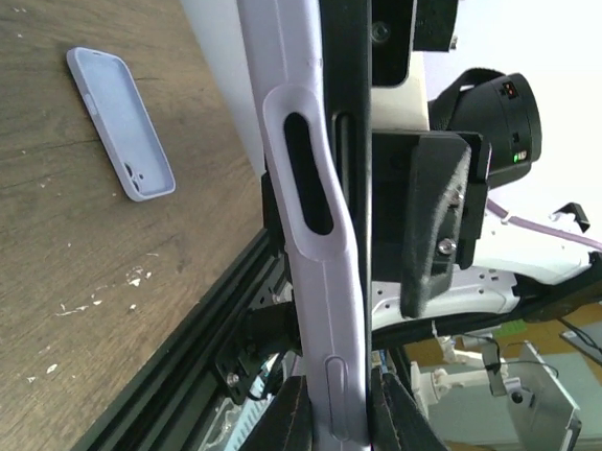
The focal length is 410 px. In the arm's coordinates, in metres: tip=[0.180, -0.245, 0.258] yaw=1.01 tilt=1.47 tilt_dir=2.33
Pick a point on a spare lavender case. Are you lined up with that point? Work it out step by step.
Spare lavender case: pixel (118, 122)
Where the gripper would land, going straight down: left of the picture
Gap right in the picture ~ -0.013 m, after correcting for the viewing angle (in raw pixels, the point is right of the landing spot)
Gap up in the picture ~ 0.351 m
Picture right, in the arm's axes = (cos(yaw), sin(yaw)) = (cos(1.01), sin(1.01)) = (0.532, 0.847)
Picture up, in the arm's axes = (-sin(yaw), cos(yaw)) = (-0.847, 0.532)
Move = gap right * picture right + gap up * picture up = -0.013 * (0.532, 0.847) + 0.351 * (-0.847, 0.532) = (-0.304, 0.176) m
Target = tip + move = (0.180, -0.245) + (-0.304, 0.176) = (-0.124, -0.069) m
Distance to move = sqrt((-0.304)**2 + 0.176**2) = 0.351 m
Lined up (within 0.02 m)? 0.351 >= 0.02, so no
